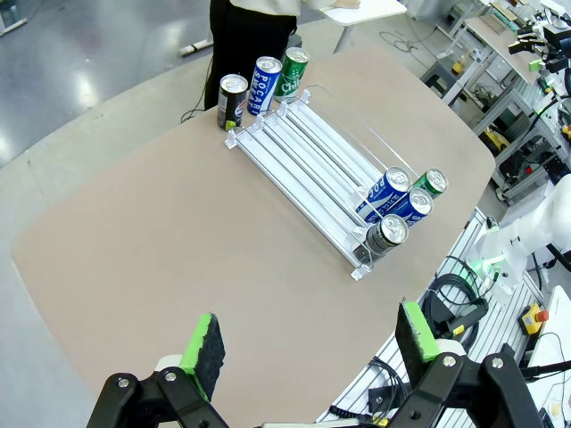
camera depth of point (x=490, y=207) - 212.6 cm
camera-to-point (x=318, y=349) distance - 52.5 cm
point (x=537, y=109) depth estimate - 156.4 cm
